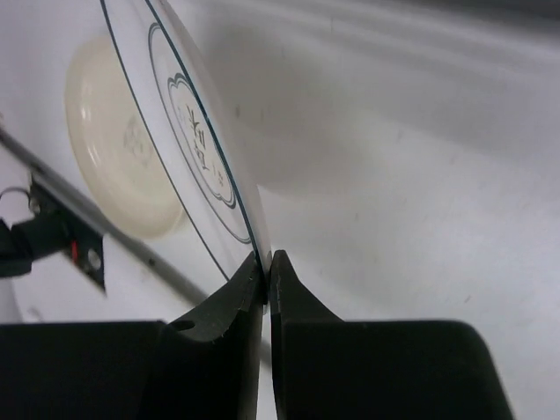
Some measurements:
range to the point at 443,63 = 18.2 cm.
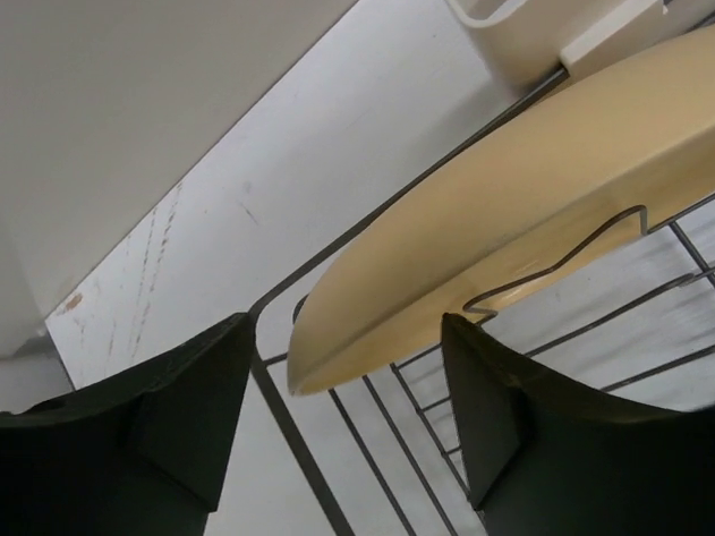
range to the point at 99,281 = 43.3 cm.
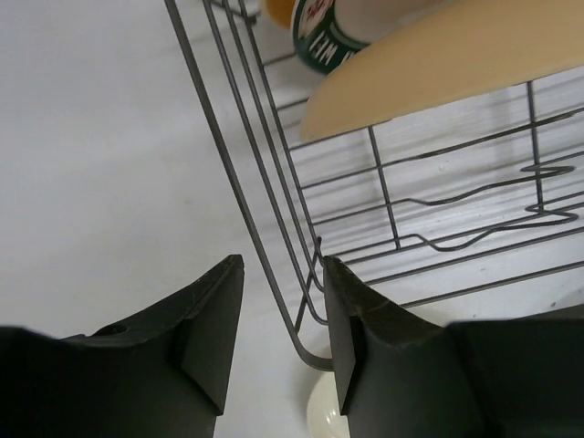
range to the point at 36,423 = 3.7 cm.
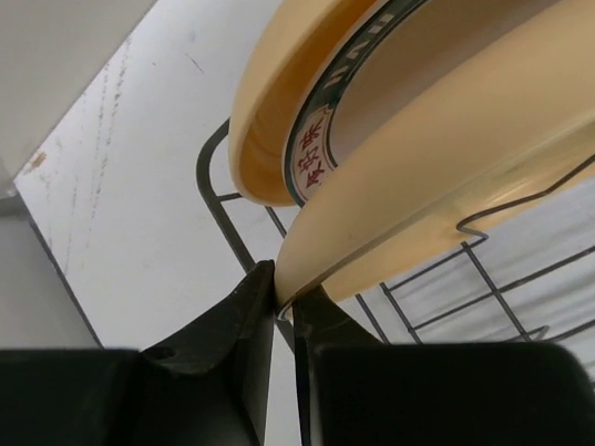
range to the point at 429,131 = 8.5 cm.
